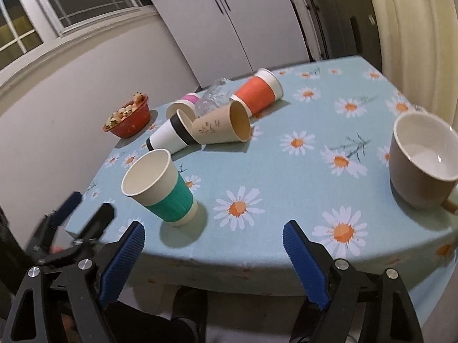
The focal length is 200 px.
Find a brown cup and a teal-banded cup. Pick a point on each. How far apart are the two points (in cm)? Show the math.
Brown cup: at (228, 123), depth ≈ 29.6 cm
Teal-banded cup: at (177, 200), depth ≈ 24.1 cm
Offset across the image ≈ 12.6 cm
Depth offset = 29.6 − 24.1 = 5.5 cm
Distance = √(offset across the image² + depth offset²) = √(12.6² + 5.5²) = 13.7 cm
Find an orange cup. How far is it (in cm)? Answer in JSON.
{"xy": [262, 90], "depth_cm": 33.7}
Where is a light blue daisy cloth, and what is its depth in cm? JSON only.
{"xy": [313, 164], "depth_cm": 24.1}
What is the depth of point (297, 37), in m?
1.195
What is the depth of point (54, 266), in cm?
11.7
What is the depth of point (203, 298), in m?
0.552
